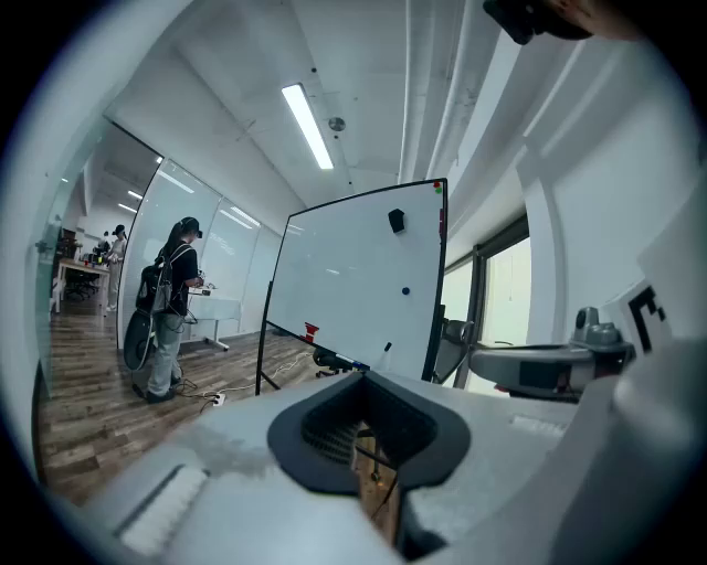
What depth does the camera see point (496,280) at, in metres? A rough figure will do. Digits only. 1.07
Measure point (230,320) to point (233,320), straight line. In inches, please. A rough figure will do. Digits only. 3
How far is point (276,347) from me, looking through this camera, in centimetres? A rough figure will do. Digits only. 278
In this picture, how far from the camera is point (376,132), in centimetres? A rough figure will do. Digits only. 173
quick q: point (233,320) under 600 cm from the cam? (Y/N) Y
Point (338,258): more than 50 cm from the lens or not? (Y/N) Y
